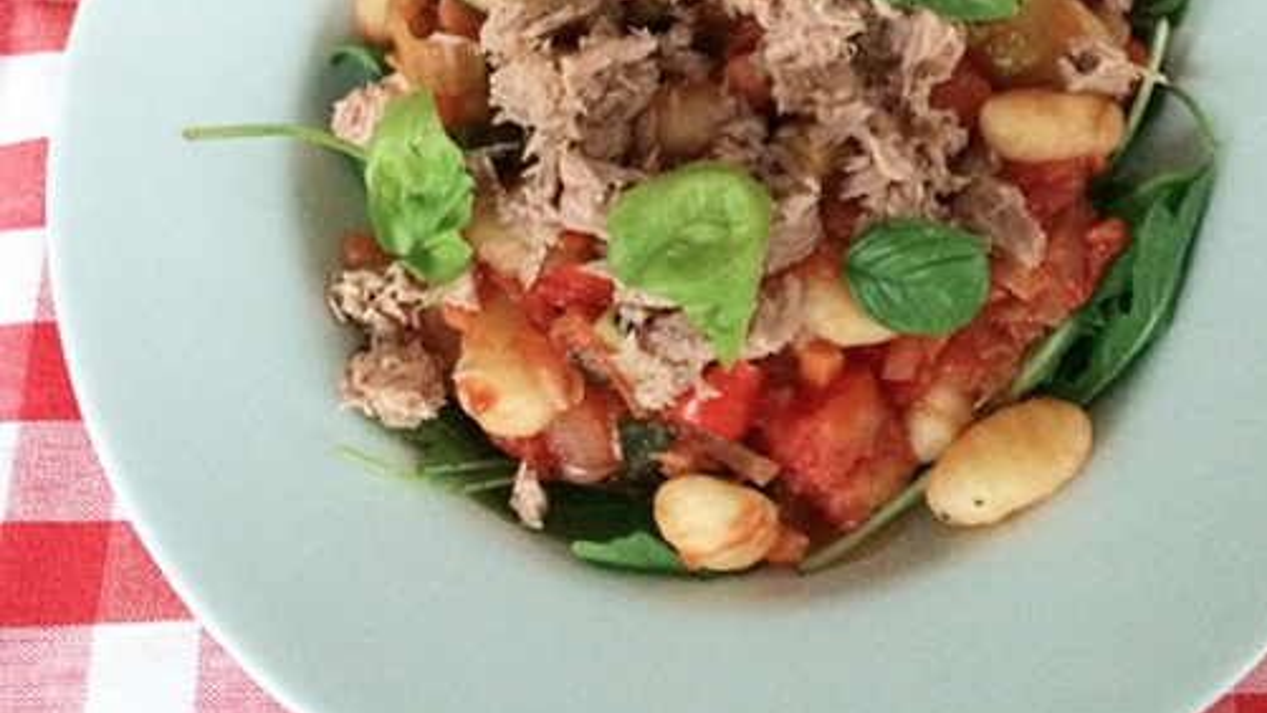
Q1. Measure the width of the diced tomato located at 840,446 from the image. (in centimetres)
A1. 2.5 centimetres.

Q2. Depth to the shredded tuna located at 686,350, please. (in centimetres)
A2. 54.7 centimetres.

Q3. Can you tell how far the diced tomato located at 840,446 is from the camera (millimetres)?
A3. 556 millimetres.

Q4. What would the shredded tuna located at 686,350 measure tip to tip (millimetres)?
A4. 36 millimetres.

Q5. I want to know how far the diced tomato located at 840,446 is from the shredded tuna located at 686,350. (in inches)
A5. 1.4 inches.

